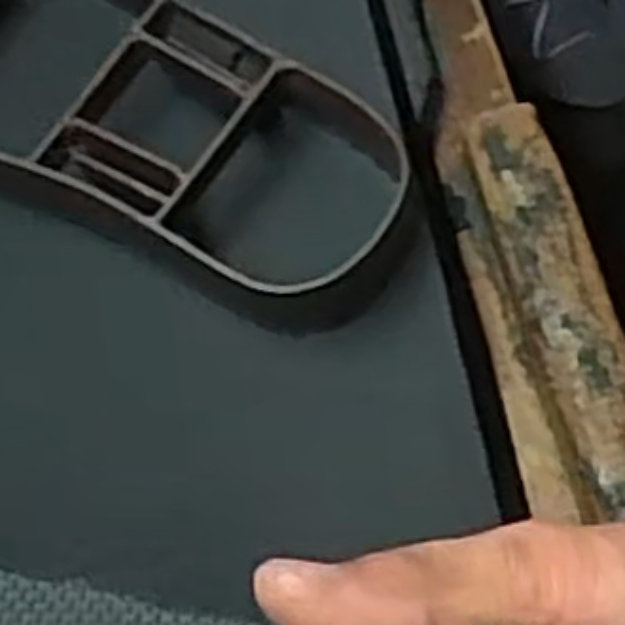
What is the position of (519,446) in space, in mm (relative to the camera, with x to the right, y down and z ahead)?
(90, 58, 555)

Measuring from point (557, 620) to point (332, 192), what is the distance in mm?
295

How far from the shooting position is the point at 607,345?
0.53 meters

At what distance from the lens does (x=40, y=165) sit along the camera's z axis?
0.51 metres

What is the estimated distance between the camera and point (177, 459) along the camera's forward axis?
20.72 inches

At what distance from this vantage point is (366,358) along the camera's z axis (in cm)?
51.1

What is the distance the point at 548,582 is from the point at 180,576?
303mm

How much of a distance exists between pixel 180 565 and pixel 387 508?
8.9 cm

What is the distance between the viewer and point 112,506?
1.739ft

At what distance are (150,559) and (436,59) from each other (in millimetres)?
283

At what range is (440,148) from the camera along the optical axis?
631mm

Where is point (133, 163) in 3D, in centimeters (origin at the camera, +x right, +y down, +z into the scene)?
(-7.0, -5.8, 51.2)

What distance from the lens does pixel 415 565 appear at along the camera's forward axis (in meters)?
0.24

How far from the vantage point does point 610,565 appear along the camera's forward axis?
256 millimetres

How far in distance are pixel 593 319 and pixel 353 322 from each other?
104mm

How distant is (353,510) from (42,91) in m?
0.25

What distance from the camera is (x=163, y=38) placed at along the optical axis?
52.8cm

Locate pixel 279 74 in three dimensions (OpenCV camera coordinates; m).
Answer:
(-0.013, -0.093, 0.510)
